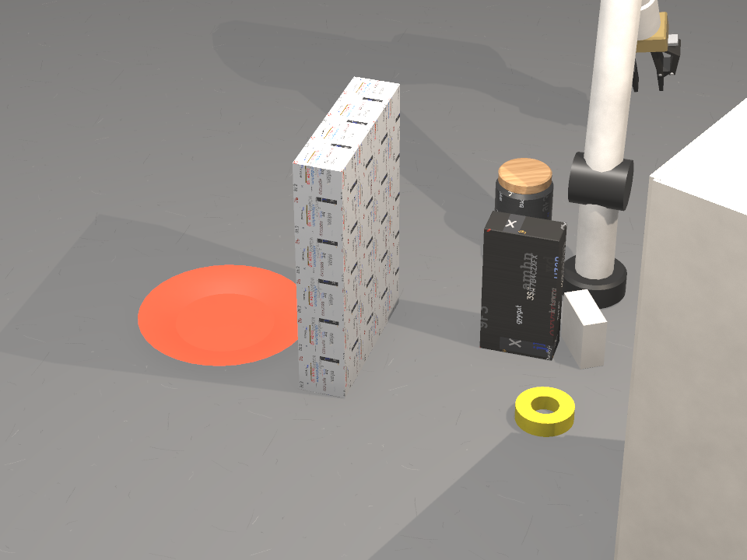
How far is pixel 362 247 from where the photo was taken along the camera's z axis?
7.081 ft

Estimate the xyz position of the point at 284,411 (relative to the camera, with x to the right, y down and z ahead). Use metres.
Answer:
(-0.101, 0.149, 2.186)

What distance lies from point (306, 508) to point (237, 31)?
1.103 m

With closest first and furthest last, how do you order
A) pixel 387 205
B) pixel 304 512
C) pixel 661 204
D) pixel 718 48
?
pixel 661 204, pixel 304 512, pixel 387 205, pixel 718 48

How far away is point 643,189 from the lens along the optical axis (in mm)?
2573

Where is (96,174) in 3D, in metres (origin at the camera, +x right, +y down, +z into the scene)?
(-0.375, -0.143, 2.607)

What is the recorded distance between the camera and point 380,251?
2237 millimetres

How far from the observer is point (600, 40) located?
7.233 ft

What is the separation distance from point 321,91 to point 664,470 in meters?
1.116

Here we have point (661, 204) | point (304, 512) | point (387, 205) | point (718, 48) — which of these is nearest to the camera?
point (661, 204)

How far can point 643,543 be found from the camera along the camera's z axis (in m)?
1.904

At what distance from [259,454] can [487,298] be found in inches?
13.01

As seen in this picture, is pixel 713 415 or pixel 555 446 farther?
pixel 555 446

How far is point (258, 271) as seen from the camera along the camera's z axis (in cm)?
238.8

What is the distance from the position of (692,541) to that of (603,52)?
620 mm

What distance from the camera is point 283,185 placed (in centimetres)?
258.3

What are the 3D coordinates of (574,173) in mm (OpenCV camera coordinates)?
(236, -125, 2264)

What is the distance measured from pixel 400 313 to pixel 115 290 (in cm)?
35.5

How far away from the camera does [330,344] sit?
2.166 metres

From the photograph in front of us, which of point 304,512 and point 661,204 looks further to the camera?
point 304,512

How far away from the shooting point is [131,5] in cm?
302.4

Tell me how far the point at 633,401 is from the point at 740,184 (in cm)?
25.6
